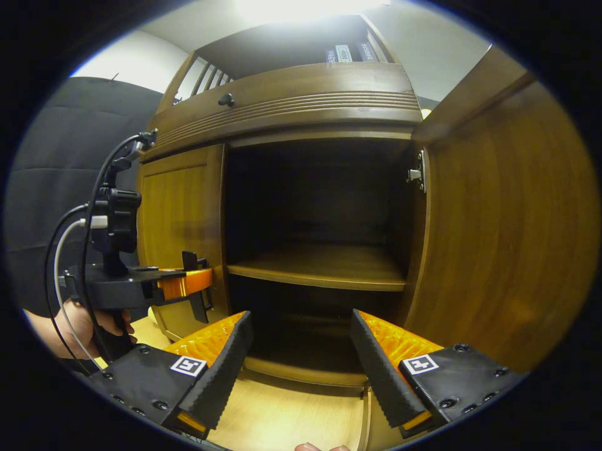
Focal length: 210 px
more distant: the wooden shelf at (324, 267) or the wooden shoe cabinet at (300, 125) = The wooden shelf.
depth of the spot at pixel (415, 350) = 3.0 in.
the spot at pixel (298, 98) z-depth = 9.0 in.
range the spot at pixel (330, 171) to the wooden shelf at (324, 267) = 14.8 in.
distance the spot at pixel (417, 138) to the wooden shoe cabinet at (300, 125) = 6.0 in.
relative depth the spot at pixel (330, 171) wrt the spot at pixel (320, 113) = 14.1 in.
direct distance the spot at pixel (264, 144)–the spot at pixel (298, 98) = 3.7 in.
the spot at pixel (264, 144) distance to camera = 10.7 in.
